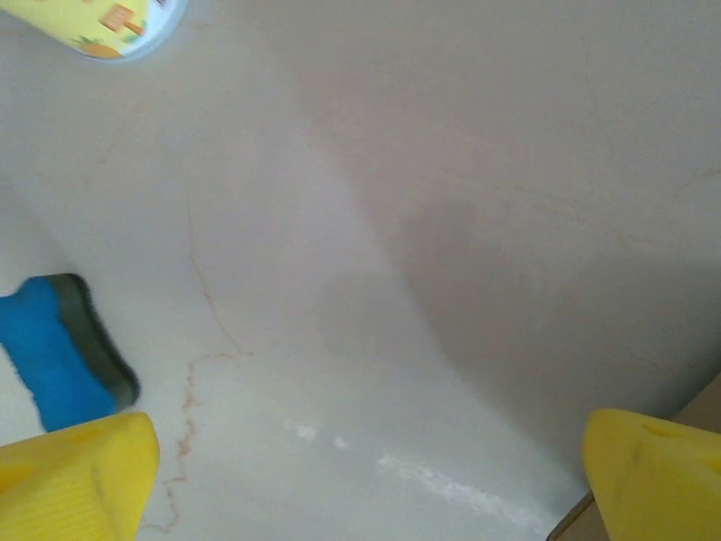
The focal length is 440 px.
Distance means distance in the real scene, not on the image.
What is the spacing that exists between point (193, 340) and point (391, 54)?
0.15m

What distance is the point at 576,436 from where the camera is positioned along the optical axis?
175 mm

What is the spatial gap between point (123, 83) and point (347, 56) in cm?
10.1

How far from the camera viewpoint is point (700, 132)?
15.9cm

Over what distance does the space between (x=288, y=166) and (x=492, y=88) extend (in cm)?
8.6

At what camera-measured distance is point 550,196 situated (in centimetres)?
16.9

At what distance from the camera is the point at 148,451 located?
92 millimetres

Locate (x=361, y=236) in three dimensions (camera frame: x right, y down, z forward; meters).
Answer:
(0.000, -0.014, 0.182)

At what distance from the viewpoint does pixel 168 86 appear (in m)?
0.19

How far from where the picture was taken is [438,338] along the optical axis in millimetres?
180

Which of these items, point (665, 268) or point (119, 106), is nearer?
point (665, 268)

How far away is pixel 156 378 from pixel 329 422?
83mm

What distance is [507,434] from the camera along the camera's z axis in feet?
0.59

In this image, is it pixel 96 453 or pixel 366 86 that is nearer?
pixel 96 453

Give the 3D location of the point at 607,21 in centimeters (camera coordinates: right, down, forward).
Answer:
(9.1, -9.1, 16.1)

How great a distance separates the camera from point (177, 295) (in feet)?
0.65

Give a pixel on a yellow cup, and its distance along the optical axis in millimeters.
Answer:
(114, 25), 168 millimeters

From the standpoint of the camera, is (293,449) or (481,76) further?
(293,449)

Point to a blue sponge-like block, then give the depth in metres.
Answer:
[51,361], 0.187 metres
